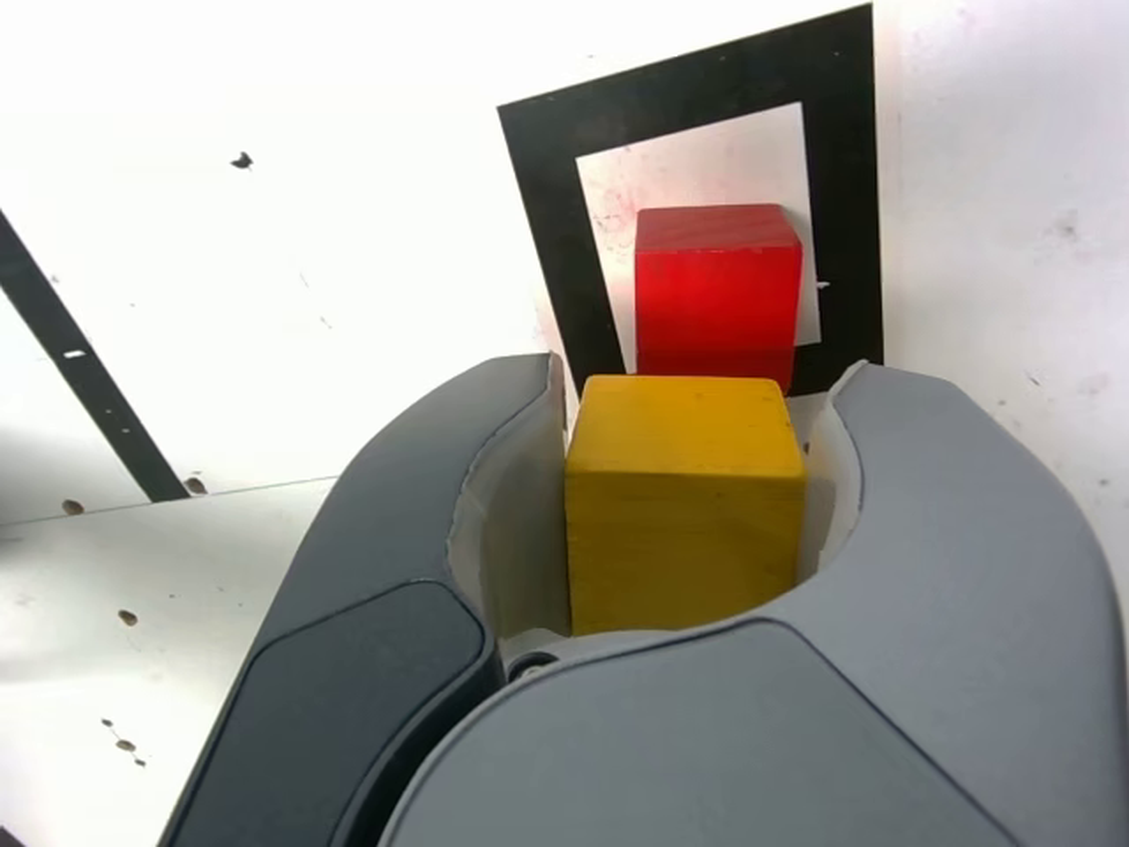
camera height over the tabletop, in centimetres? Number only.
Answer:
20.4
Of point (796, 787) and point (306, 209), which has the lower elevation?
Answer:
point (306, 209)
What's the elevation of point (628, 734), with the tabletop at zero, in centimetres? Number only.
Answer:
17.0
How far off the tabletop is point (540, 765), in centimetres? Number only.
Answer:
17.3
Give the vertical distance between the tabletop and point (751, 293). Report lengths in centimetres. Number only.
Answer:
3.9
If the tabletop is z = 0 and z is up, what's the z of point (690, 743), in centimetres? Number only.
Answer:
17.1
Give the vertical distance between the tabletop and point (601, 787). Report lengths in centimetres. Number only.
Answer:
17.5
